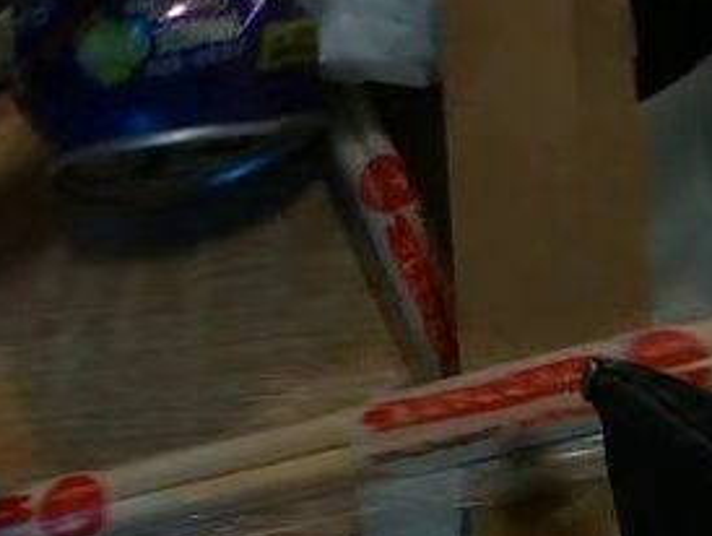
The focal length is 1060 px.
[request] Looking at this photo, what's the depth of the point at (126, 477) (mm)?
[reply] The camera is 144 mm from the point at (126, 477).
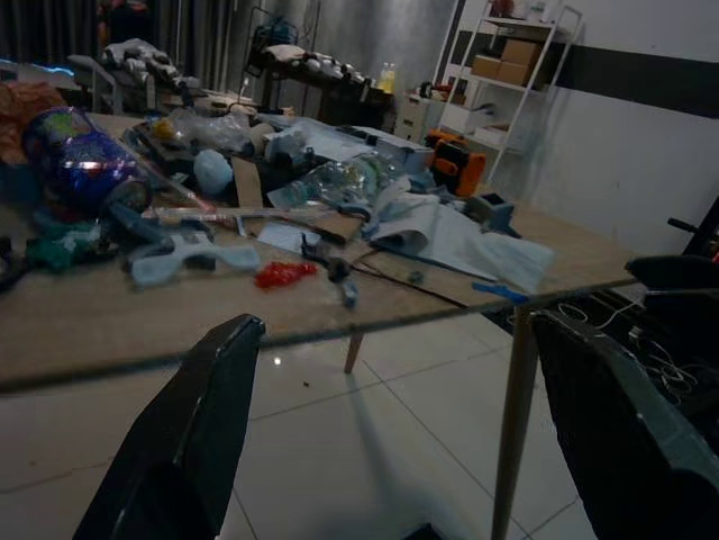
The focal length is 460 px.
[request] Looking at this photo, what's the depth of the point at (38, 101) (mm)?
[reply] The camera is 461 mm from the point at (38, 101).
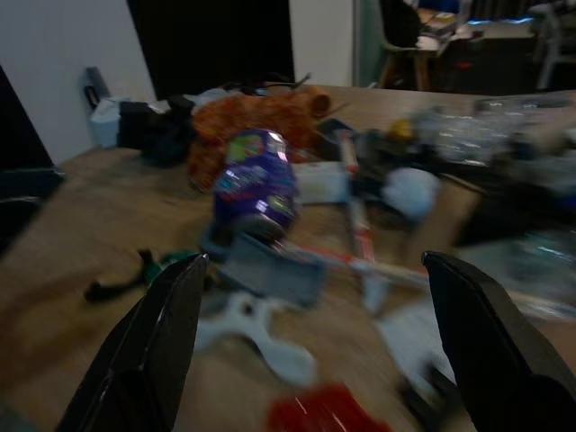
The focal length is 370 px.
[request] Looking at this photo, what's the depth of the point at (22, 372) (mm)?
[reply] The camera is 243 mm from the point at (22, 372).
